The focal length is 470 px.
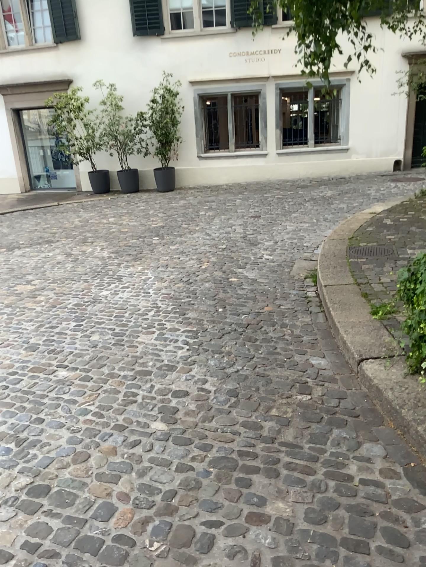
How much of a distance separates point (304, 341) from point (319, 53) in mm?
1857

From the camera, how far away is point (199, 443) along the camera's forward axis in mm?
2318

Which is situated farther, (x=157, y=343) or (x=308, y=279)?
(x=308, y=279)

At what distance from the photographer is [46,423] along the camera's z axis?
2592 millimetres

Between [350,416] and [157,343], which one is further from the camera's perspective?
[157,343]

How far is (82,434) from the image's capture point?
8.09ft

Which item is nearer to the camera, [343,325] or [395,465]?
[395,465]

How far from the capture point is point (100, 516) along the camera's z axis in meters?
1.93

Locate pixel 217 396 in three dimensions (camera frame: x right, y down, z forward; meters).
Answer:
(0.03, 0.69, 2.72)

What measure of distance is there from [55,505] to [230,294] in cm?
265

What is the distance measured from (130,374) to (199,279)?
6.44ft

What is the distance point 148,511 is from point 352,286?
2680 millimetres

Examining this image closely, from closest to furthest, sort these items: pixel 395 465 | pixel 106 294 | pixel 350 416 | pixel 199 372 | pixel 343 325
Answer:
pixel 395 465
pixel 350 416
pixel 199 372
pixel 343 325
pixel 106 294

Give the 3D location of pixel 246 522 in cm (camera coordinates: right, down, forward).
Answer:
(13, 95, 182)

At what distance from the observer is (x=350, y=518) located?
1798 mm

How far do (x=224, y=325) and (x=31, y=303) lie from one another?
2056mm

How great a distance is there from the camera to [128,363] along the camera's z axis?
3.21 m

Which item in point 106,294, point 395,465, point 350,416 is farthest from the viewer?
point 106,294

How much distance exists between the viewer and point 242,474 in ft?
6.82

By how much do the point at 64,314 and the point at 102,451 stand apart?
83.4 inches

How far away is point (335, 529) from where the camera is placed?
5.76ft

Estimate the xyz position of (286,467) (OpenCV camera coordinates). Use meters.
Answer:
(0.33, 0.85, 2.09)

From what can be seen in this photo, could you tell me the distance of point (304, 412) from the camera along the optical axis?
2494 mm
